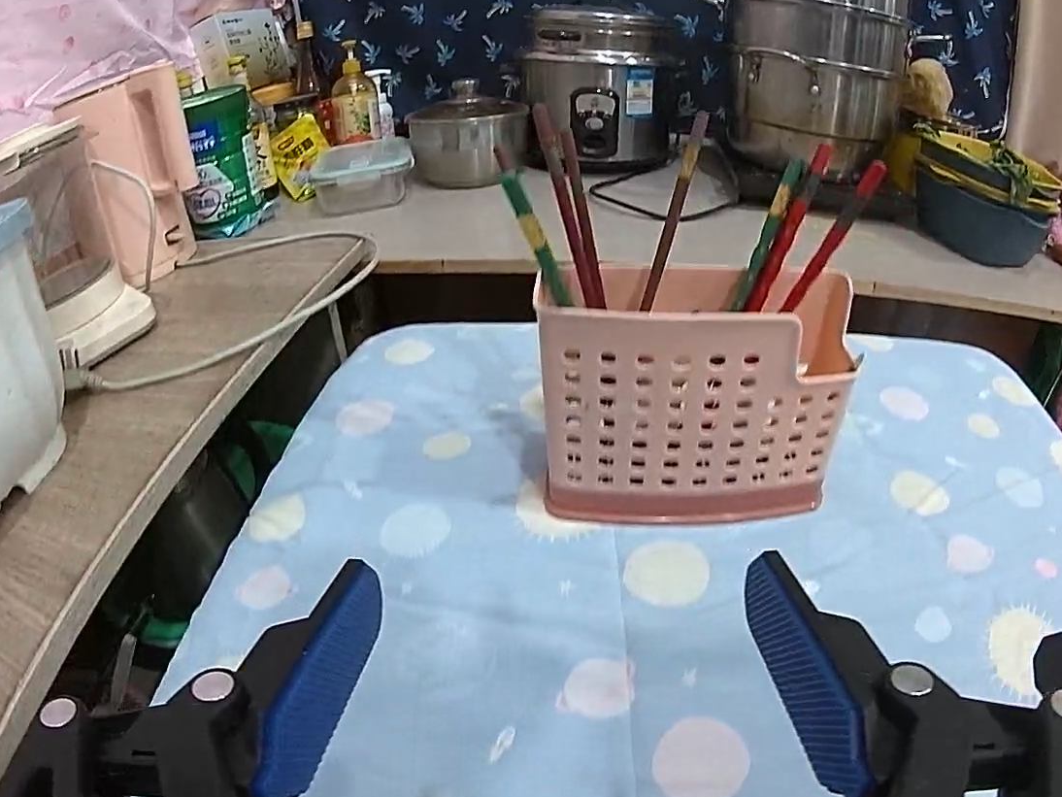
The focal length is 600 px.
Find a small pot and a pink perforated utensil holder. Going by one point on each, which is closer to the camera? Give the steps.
Small pot: at (457, 132), depth: about 78.0 cm
Pink perforated utensil holder: at (689, 413), depth: about 32.4 cm
Comparison: 32.4 < 78.0
Closer: pink perforated utensil holder
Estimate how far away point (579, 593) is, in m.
0.330
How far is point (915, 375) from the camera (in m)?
0.496
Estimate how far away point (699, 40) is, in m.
0.954
